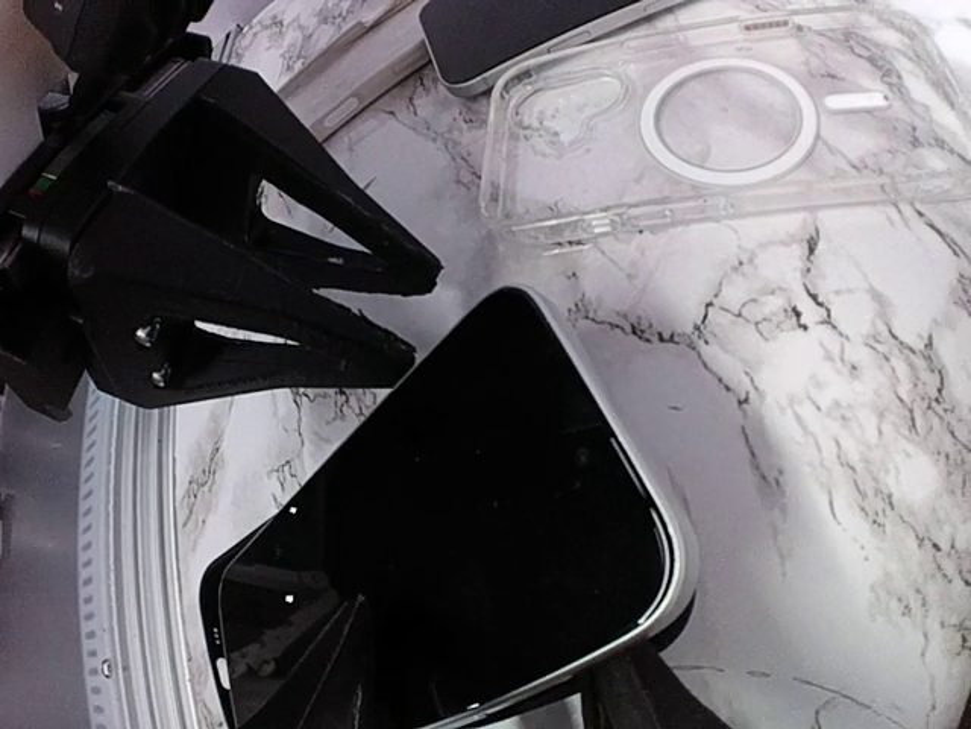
In a 1x2 grid whose cells are indexed by decreasing x, which cell contains the case at (736, 117), column 0 or column 1?
Column 0.
To retreat from the case at (736, 117), should a gripper at the image's centre head left or right in the picture?
Left.
